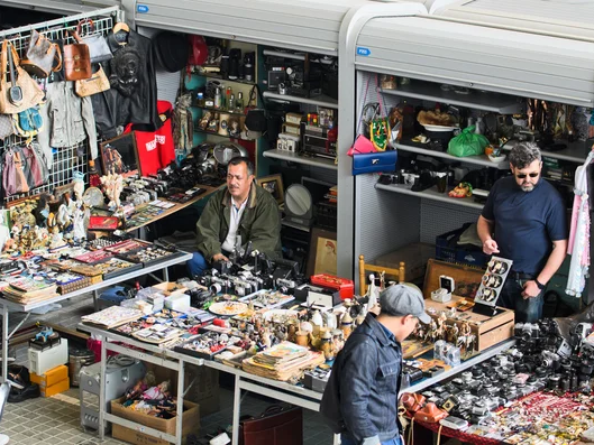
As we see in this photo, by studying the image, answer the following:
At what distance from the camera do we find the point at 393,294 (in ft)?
20.7

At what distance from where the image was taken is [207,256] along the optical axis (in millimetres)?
10208

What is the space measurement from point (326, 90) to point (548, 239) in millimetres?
2750

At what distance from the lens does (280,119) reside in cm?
1135

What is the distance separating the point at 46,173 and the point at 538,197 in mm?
4130

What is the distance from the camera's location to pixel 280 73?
10954 mm

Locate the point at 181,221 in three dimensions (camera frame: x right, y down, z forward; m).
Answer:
(-1.08, -0.01, 11.64)

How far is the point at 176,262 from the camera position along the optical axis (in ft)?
32.8

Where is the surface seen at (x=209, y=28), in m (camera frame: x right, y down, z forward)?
(-0.74, -1.65, 10.62)

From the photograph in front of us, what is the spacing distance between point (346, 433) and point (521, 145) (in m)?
2.98

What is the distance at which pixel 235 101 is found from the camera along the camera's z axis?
11.7 meters

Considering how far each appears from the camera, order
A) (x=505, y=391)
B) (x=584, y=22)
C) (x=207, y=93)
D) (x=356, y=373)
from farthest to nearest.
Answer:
1. (x=207, y=93)
2. (x=584, y=22)
3. (x=505, y=391)
4. (x=356, y=373)

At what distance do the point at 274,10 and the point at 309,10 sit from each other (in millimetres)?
355

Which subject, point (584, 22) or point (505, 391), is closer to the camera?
point (505, 391)

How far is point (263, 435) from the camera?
8.06 meters

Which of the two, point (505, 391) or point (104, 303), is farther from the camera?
point (104, 303)

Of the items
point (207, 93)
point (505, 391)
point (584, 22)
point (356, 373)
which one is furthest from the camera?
point (207, 93)

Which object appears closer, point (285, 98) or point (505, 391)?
point (505, 391)

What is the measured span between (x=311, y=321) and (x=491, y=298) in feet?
4.12

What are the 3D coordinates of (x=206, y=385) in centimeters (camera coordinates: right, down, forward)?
(-65, 116, 891)

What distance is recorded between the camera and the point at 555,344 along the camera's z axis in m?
8.34

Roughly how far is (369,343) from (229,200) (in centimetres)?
432

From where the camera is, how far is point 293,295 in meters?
9.23
